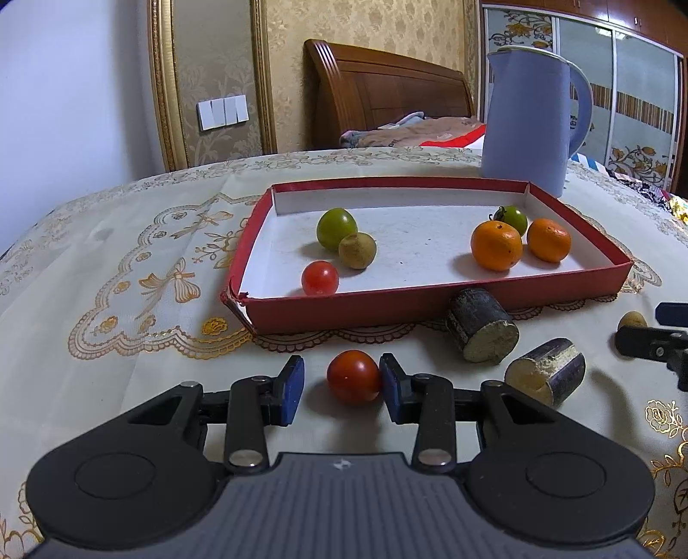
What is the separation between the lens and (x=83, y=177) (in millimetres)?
625

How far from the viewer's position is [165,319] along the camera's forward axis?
0.666ft

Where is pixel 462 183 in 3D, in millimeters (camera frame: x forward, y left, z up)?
(335, -138, 117)

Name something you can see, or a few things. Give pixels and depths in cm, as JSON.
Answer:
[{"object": "red tomato", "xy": [353, 376], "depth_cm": 13.3}]

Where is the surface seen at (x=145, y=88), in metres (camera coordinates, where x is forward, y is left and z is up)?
(0.635, 0.531, 0.540)

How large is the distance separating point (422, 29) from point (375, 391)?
7.449 ft

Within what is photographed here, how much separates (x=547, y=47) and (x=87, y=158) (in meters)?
3.819

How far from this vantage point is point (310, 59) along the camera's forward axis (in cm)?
103.8

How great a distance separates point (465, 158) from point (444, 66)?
1.859 m

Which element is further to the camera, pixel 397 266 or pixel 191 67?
pixel 191 67

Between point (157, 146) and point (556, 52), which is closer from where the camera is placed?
point (157, 146)

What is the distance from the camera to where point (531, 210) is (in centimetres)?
33.6

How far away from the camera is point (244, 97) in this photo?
85.5 centimetres

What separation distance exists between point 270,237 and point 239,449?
9.57 inches

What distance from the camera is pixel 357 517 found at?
45 millimetres

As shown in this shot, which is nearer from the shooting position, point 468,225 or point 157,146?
point 468,225

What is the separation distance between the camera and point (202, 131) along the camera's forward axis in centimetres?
79.9

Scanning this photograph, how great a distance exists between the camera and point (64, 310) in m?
0.213
